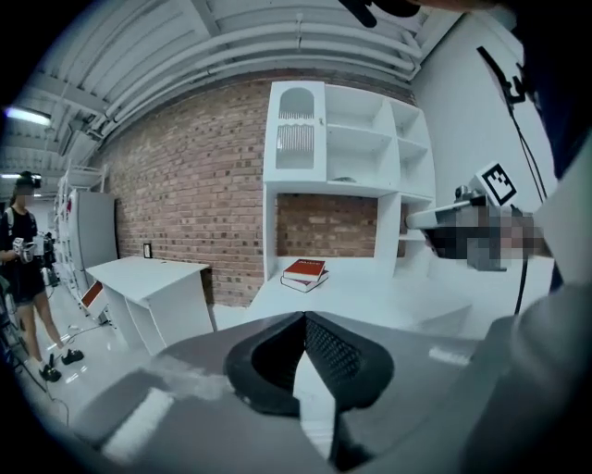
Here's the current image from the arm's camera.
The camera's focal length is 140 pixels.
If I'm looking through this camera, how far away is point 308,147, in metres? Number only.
0.592
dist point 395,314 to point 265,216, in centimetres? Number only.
67.4
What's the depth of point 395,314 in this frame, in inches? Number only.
16.1
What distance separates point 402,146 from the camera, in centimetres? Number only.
63.2
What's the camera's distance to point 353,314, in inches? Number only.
17.3
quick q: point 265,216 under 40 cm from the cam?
No.
